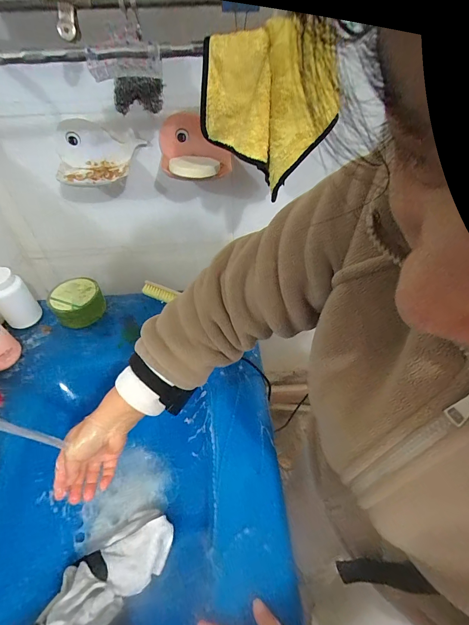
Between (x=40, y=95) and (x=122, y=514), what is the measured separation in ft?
2.229

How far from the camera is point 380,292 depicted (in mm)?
227

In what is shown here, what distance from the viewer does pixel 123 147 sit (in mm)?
578

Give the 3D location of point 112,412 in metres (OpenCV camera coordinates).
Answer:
(-0.160, 0.131, 0.427)

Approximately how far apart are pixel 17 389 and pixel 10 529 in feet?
0.708

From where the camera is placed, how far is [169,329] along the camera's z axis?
405mm

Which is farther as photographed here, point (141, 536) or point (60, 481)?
point (141, 536)

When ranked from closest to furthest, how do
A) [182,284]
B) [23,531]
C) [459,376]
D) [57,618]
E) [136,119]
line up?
[459,376]
[57,618]
[23,531]
[136,119]
[182,284]

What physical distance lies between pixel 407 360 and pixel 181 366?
0.265 metres

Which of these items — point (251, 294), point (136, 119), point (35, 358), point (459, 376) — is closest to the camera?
point (459, 376)

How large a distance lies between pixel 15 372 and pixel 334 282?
0.596 meters

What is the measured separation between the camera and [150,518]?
1.701 feet

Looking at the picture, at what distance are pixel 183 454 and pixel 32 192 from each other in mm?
568

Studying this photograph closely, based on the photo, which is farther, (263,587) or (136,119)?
(136,119)

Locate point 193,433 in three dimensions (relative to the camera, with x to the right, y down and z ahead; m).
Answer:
(-0.072, 0.216, 0.581)

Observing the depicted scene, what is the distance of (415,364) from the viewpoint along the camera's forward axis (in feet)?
0.698

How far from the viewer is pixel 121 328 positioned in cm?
66.4

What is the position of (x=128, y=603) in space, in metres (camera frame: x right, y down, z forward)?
(-0.146, 0.399, 0.447)

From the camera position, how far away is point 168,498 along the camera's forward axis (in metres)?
0.560

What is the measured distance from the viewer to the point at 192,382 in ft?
1.379

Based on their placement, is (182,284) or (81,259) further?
(182,284)

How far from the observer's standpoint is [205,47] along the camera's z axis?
390 millimetres

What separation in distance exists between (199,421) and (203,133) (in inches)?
18.14
